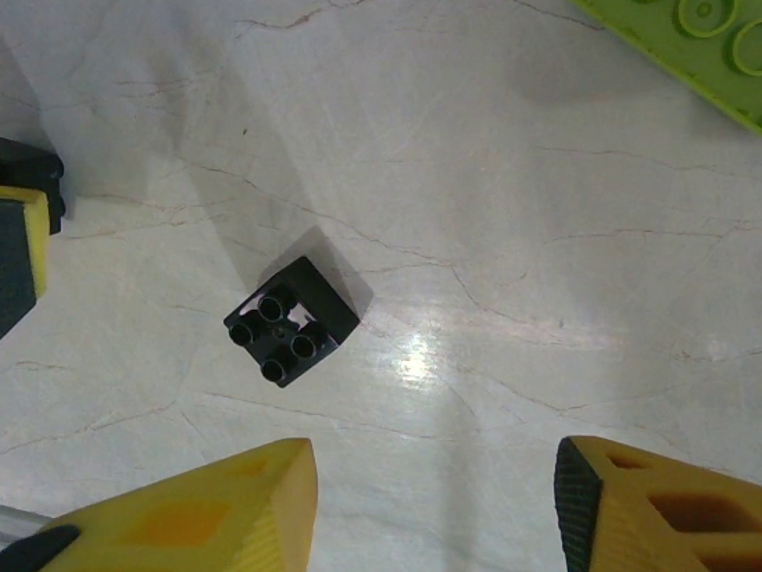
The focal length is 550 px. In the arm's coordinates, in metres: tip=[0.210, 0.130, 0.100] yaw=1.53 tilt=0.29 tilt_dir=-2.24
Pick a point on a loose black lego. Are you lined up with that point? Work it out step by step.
Loose black lego: pixel (296, 321)
Spot straight below the gripper: (500, 291)
Error right in the picture ≈ -0.065 m
Error up in the picture ≈ -0.010 m
Picture right, in the arm's axes = (cos(yaw), sin(yaw)) = (cos(1.53), sin(1.53)) = (0.041, 0.999)
Picture up, in the arm's axes = (-sin(yaw), cos(yaw)) = (-0.999, 0.041)
Move = error right · picture right + error up · picture up = -0.065 · (0.041, 0.999) + (-0.010) · (-0.999, 0.041) = (0.007, -0.065) m
Target = tip + move = (0.210, 0.130) + (0.007, -0.065) = (0.217, 0.065) m
Distance to move = √(0.007² + (-0.065)²) = 0.065 m
Lined up (within 0.02 m)? 0.065 ≥ 0.02, so no
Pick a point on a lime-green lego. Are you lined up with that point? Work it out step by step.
Lime-green lego: pixel (719, 18)
Spot straight below the gripper: (500, 291)
Error right in the picture ≈ 0.053 m
Error up in the picture ≈ 0.078 m
Picture right, in the arm's axes = (cos(yaw), sin(yaw)) = (cos(1.53), sin(1.53)) = (0.041, 0.999)
Picture up, in the arm's axes = (-sin(yaw), cos(yaw)) = (-0.999, 0.041)
Move = error right · picture right + error up · picture up = 0.053 · (0.041, 0.999) + 0.078 · (-0.999, 0.041) = (-0.076, 0.056) m
Target = tip + move = (0.210, 0.130) + (-0.076, 0.056) = (0.134, 0.186) m
Distance to move = √((-0.076)² + 0.056²) = 0.094 m
Lined up (within 0.02 m)? 0.094 ≥ 0.02, so no
